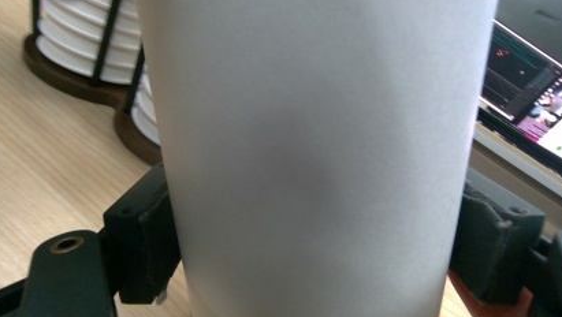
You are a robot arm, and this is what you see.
the lit screen @ <532, 81> compared to the cup @ <312, 157>, nearer: cup
pixel <12, 28> distance from lens (centimetres): 26.4
3D dist the cup @ <312, 157> to pixel <84, 108> (centimetres): 24.1
pixel <547, 100> camera depth (centimetres): 158.2
distance from camera to pixel <84, 108> (centimetres): 22.7
pixel <134, 164> z distance from camera (centimetres): 20.8
the lit screen @ <532, 81>–pixel <547, 100> distance (centimetres): 13.2
